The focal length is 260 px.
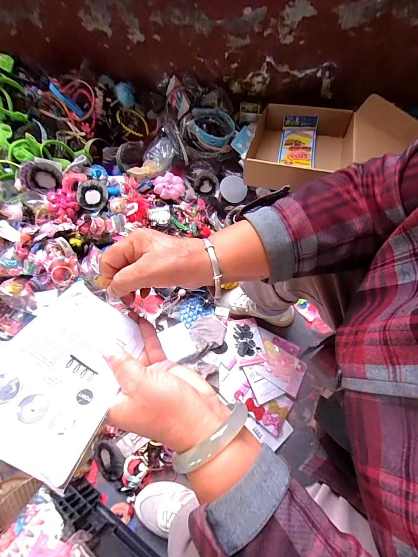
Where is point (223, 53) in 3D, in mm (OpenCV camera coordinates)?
(59, -903, 1058)

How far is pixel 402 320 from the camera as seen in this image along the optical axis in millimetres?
199

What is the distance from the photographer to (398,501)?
18.1 cm

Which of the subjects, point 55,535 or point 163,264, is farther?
point 55,535

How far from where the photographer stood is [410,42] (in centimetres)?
88.0

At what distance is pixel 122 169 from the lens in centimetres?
97.2

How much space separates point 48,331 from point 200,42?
1.252 metres

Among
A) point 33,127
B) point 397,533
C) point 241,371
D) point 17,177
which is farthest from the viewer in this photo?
point 33,127

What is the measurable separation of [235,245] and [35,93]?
1.021 meters

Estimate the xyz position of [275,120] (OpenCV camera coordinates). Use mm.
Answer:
(227, -542, 903)

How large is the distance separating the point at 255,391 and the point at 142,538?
1.304 feet

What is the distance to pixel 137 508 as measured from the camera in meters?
0.588

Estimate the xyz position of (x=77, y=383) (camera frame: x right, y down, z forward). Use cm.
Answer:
(-11.2, 9.0, 22.5)

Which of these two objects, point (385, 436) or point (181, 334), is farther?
point (181, 334)

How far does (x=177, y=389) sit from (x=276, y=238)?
168mm

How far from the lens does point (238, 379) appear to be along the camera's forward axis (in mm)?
685

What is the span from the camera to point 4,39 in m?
1.076

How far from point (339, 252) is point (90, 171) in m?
0.870

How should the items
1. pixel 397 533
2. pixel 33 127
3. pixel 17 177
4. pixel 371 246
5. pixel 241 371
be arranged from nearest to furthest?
pixel 397 533
pixel 371 246
pixel 241 371
pixel 17 177
pixel 33 127

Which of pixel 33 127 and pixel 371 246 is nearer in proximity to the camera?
pixel 371 246

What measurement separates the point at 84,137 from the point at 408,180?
108.3 cm

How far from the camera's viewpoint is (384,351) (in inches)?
8.30

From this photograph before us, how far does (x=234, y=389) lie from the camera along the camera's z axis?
2.209 feet
